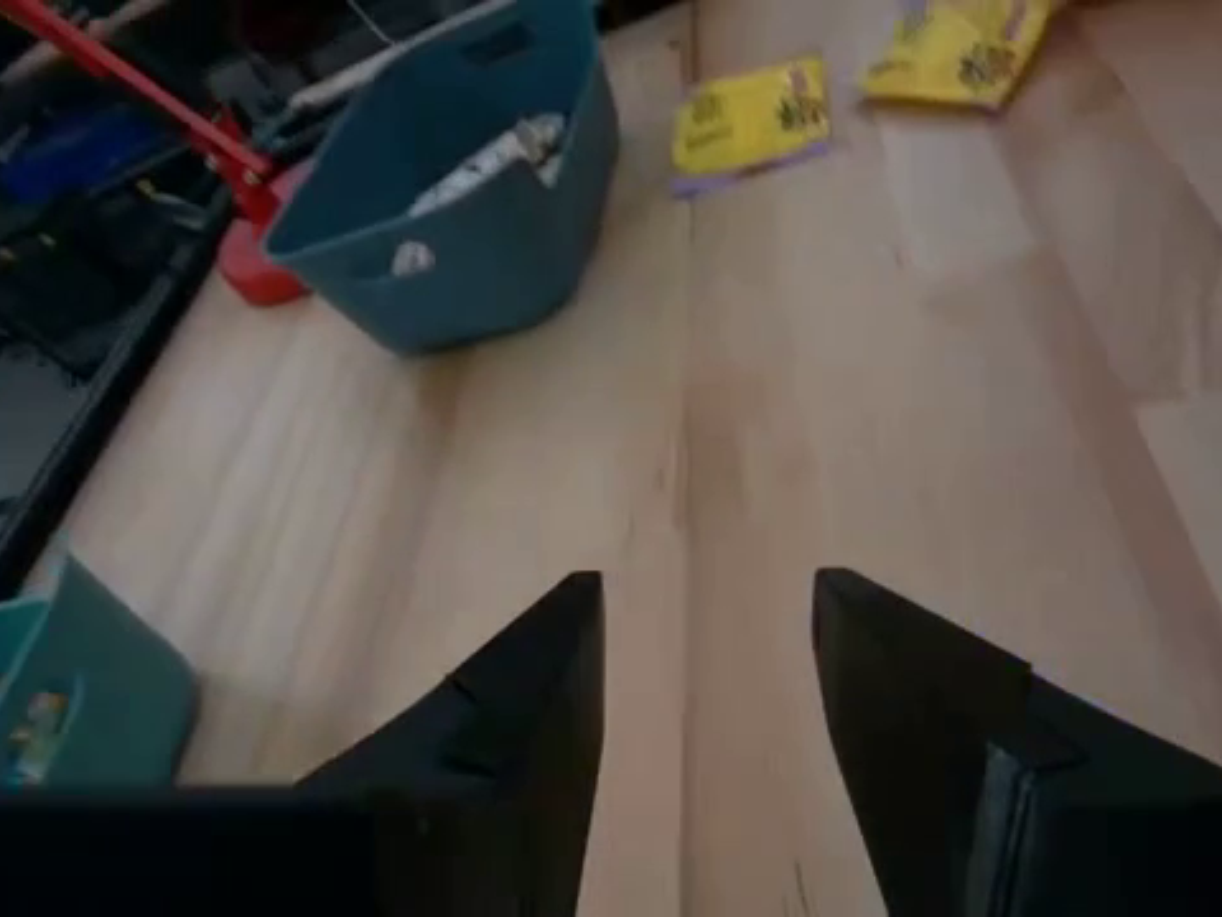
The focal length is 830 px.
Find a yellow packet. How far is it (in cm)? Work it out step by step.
Location: (752, 118)
Edge pixels: (673, 144), (826, 104)
Size in the image = √((826 − 673)² + (144 − 104)²) = 158 px
Physical size ≈ 7.8 cm
Distance = focal length × physical size / size in the image = 830 × 7.8 / 158 = 41.0 cm
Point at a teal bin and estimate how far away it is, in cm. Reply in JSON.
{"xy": [507, 67], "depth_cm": 47.9}
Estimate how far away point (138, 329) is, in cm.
56.8
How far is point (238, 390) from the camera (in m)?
0.482
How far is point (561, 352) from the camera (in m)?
0.372
